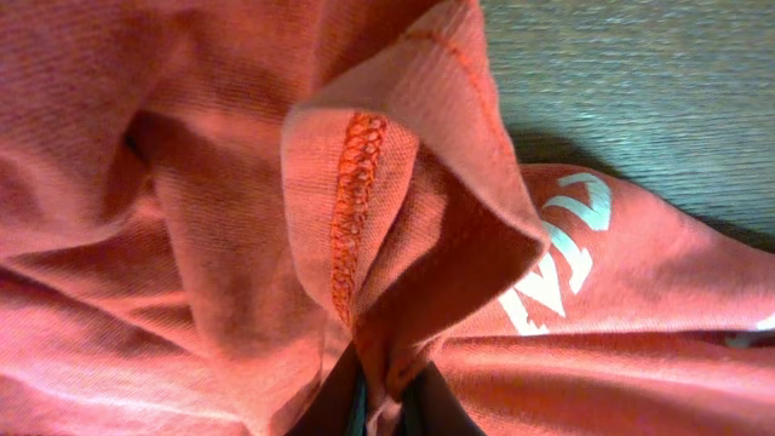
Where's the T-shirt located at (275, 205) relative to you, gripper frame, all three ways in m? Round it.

The move is 0.03 m to the left, 0.03 m up and 0.01 m forward.

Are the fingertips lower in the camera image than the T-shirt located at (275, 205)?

Yes.

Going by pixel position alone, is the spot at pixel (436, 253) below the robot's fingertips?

No.

